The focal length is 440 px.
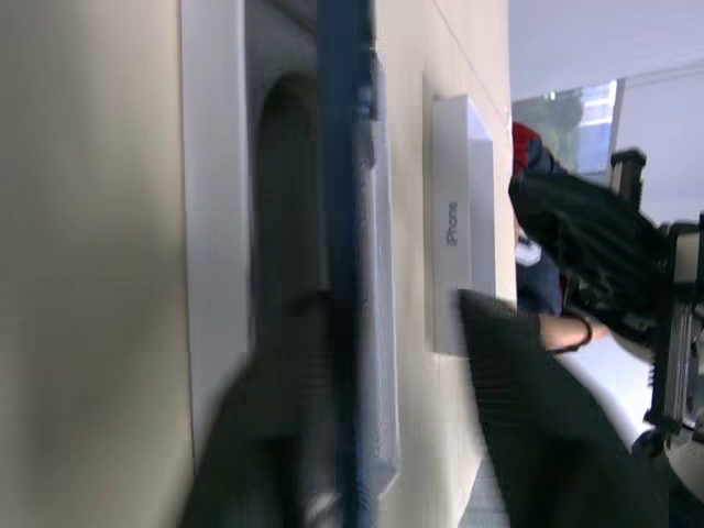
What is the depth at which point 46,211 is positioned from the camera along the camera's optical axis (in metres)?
0.09

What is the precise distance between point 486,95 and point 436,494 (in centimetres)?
43.3

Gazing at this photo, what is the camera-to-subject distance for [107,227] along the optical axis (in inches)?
3.76

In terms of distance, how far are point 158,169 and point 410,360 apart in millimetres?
206

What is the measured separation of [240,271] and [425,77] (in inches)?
10.33

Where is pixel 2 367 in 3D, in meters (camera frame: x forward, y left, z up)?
(0.079, 0.065, -0.019)

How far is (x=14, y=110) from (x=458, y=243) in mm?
271

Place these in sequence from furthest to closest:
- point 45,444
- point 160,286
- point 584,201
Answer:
point 584,201 > point 160,286 > point 45,444

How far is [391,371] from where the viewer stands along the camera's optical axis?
0.680ft

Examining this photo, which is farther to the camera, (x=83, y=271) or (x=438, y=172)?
(x=438, y=172)

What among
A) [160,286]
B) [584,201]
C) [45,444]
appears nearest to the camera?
[45,444]

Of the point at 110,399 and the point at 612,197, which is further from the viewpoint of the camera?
the point at 612,197

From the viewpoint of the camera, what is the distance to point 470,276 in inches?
12.26

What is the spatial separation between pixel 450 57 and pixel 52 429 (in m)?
0.39

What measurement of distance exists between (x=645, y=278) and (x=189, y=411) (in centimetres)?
16.2

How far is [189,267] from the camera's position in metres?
0.11

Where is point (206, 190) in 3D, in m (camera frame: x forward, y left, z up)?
(0.114, 0.038, 0.020)

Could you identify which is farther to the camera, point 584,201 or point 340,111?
point 584,201

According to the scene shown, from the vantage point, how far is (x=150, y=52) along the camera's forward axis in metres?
0.11

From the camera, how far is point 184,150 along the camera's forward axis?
11.5 cm

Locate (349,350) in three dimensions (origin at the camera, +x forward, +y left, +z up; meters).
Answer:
(0.083, 0.001, -0.016)

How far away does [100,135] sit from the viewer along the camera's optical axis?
9.5 centimetres

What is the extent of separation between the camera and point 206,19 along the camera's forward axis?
0.378 ft
